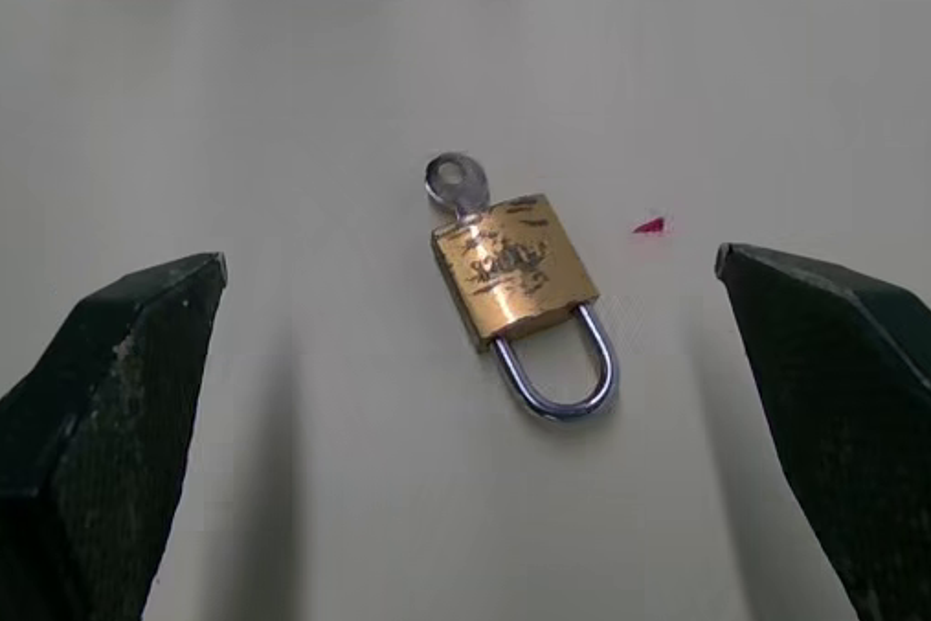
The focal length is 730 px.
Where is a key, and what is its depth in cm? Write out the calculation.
Pixel: (454, 182)
Edges: (427, 193), (485, 175)
Apparent span = sqrt((485 - 427)**2 + (193 - 175)**2) = 61 px
True span ~ 1.3 cm
Distance = focal length * true span / apparent span = 730 * 1.3 / 61 = 15.6 cm
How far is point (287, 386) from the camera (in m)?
0.13
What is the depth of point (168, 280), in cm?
8.5
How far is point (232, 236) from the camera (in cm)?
14.7
